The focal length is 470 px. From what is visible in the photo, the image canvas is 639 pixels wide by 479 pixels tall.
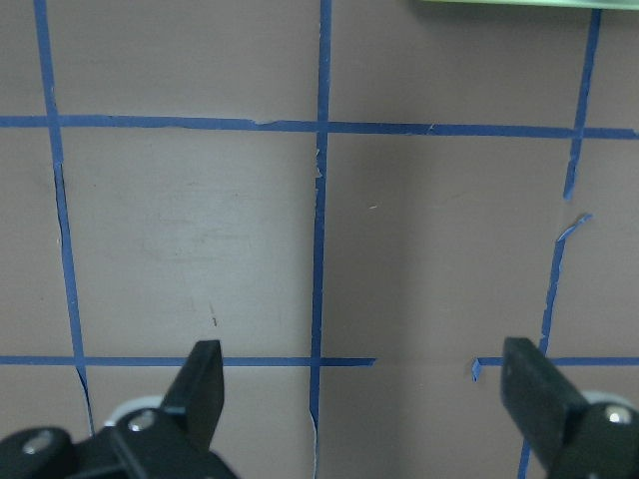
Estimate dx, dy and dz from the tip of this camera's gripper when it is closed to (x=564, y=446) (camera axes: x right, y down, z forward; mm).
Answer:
(38, 5, -63)

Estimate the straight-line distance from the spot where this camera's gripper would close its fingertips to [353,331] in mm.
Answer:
322

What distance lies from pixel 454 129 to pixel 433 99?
0.111 feet

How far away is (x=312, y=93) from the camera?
0.41 meters

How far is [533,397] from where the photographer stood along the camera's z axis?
0.12m

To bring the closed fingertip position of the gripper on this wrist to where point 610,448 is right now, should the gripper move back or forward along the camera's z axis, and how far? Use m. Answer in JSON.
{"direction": "back", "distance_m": 0.072}

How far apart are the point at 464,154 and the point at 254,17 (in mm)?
223

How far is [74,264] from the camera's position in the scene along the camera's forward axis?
1.457 feet

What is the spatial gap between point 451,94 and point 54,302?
0.42m

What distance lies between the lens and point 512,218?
453mm

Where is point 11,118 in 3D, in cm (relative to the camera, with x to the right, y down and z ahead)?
(-27.8, -10.5, 40.9)

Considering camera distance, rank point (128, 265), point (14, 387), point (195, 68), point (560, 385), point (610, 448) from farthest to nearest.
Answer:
point (14, 387) > point (128, 265) > point (195, 68) > point (560, 385) > point (610, 448)

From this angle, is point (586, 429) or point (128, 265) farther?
point (128, 265)

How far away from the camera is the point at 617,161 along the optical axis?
0.44m

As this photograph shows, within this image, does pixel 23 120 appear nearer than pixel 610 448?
No

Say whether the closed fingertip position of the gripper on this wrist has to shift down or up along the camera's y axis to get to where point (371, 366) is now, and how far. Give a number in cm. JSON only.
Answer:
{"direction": "down", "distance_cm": 9.6}

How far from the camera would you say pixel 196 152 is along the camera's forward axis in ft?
1.39

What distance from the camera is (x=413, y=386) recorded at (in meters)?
0.49

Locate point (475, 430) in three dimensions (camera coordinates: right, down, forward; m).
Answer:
(0.163, 0.212, 0.513)

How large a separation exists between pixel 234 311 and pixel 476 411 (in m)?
0.28

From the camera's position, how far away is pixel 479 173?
1.445 ft

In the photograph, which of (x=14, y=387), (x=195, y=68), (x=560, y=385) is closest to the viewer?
(x=560, y=385)

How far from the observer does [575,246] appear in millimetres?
464

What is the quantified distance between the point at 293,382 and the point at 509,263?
9.91 inches

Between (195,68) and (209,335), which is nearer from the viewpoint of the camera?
(195,68)

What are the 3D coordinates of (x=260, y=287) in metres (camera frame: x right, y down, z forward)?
(-0.066, 0.049, 0.458)

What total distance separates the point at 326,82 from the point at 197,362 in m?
0.34
